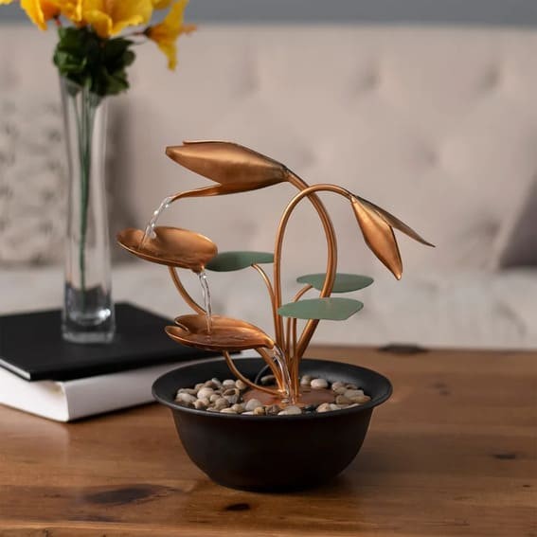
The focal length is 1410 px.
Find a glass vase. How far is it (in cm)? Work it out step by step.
Position in the image: (87, 220)
Endpoints: (83, 87), (89, 341)
Size in the image = √((89 - 83)² + (341 - 87)²) = 254 px
Real size ≈ 27.0 cm
Distance from the camera = focal length × real size / size in the image = 1410 × 27.0 / 254 = 149.9 cm
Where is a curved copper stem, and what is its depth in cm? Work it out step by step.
Position in the image: (329, 242)
Endpoints: (298, 358), (313, 186)
Size in the image = √((313 - 298)² + (358 - 186)²) = 173 px
Real size ≈ 13.7 cm
Distance from the camera = focal length × real size / size in the image = 1410 × 13.7 / 173 = 111.7 cm
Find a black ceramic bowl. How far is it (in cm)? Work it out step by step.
Position in the image: (272, 436)
Endpoints: (177, 428), (366, 430)
Size in the image = √((366 - 177)² + (430 - 428)²) = 189 px
Real size ≈ 14.5 cm
Distance from the camera = focal length × real size / size in the image = 1410 × 14.5 / 189 = 108.2 cm
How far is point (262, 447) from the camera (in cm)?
106.5
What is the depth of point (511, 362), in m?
1.52
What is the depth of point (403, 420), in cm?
129.2
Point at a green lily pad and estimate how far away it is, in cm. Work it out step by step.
Position in the image: (321, 309)
Endpoints: (277, 311), (363, 306)
Size in the image = √((363 - 277)² + (311 - 306)²) = 86 px
Real size ≈ 6.3 cm
Distance from the camera = focal length × real size / size in the image = 1410 × 6.3 / 86 = 103.3 cm
